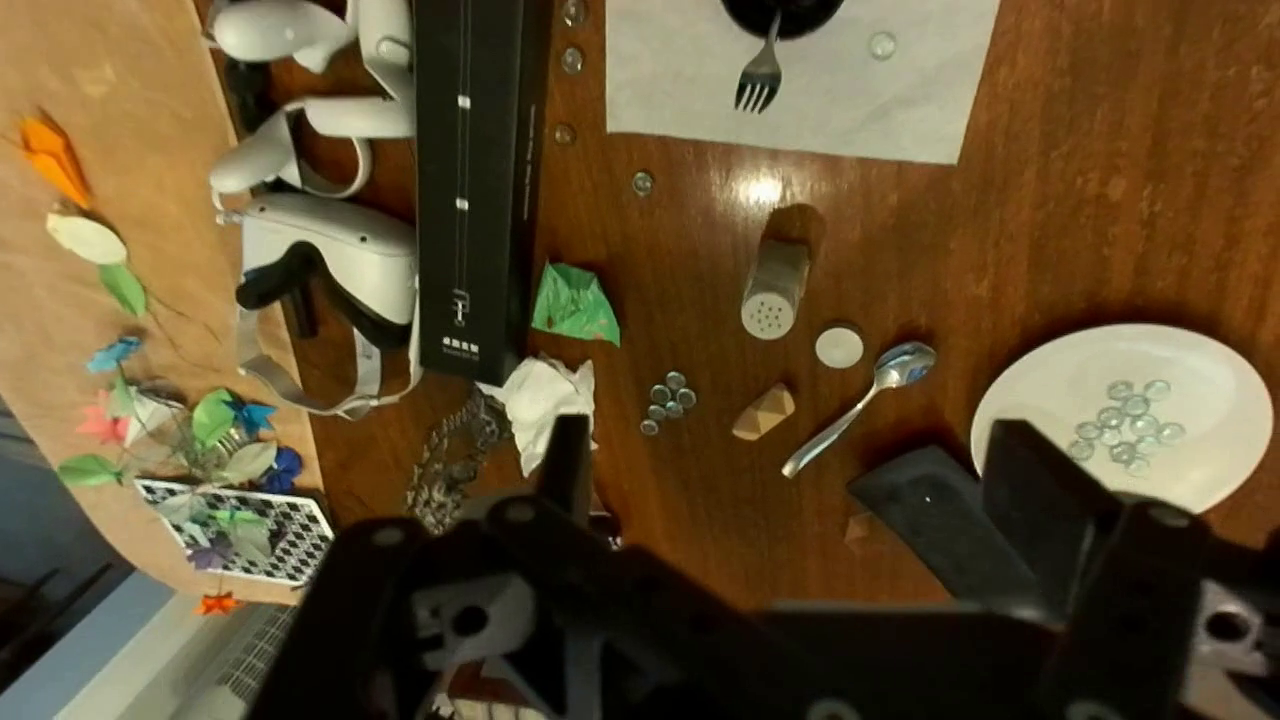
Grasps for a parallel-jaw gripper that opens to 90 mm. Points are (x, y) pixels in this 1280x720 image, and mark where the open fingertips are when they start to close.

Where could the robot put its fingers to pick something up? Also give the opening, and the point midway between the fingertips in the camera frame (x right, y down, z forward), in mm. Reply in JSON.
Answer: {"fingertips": [[734, 288], [812, 303]], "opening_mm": 62, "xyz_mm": [100, -53, 576]}

